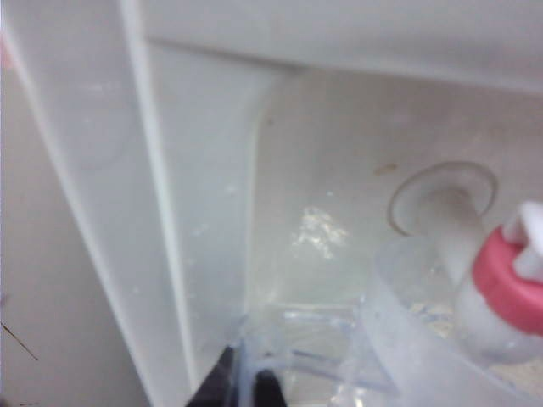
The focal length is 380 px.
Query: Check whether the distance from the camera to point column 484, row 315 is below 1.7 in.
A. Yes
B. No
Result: B
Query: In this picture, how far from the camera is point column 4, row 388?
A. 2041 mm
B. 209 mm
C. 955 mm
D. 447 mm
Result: B
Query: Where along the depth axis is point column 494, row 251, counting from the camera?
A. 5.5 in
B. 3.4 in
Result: B
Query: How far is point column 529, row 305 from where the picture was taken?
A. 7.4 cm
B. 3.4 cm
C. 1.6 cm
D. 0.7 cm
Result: A
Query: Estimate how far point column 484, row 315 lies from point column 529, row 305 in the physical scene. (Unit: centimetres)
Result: 1.4 cm
